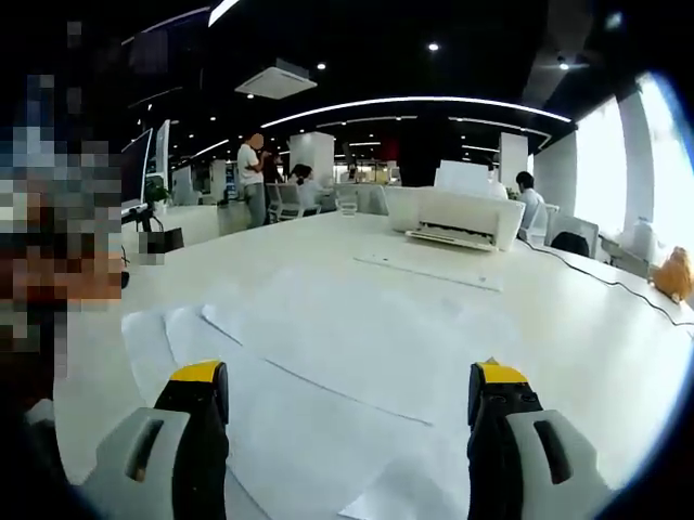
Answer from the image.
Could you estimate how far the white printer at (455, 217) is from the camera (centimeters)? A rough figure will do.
62 cm
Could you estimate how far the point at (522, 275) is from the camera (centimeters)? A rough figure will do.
38 cm
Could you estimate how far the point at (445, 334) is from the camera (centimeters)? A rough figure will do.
23 cm
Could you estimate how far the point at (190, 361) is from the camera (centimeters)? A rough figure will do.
17 cm
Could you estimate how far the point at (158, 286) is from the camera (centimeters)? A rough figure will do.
30 cm
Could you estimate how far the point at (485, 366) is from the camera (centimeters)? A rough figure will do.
9 cm
